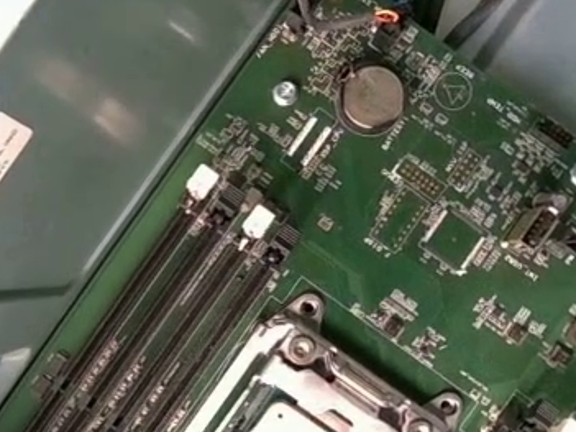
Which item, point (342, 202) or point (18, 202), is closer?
point (18, 202)

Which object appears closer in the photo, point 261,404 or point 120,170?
point 120,170

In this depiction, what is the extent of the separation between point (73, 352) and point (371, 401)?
0.320ft

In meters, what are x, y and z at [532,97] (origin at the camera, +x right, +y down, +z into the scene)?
(0.085, -0.041, 0.234)

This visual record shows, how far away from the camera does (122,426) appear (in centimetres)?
20.1

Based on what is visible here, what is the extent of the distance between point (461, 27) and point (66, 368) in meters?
0.176

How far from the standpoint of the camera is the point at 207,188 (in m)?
0.195

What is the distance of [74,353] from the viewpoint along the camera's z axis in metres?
0.205

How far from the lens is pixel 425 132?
217mm

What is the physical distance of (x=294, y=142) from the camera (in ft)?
0.703

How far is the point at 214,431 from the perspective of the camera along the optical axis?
0.201 metres

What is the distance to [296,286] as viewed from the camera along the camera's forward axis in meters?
0.210

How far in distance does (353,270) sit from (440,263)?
29 millimetres

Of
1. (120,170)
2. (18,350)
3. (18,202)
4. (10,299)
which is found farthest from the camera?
(18,350)

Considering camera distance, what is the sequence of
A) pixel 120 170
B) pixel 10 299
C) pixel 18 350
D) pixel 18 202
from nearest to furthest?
pixel 18 202 → pixel 10 299 → pixel 120 170 → pixel 18 350

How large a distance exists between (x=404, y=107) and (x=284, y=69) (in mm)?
41

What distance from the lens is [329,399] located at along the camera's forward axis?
20.0 cm

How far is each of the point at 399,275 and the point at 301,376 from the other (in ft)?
0.151

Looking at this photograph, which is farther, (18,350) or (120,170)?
(18,350)

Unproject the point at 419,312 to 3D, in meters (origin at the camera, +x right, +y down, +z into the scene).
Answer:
(0.043, 0.032, 0.212)

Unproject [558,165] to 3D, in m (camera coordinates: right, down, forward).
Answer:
(0.089, -0.016, 0.219)

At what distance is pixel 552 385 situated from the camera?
0.695 feet

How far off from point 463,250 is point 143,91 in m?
0.118
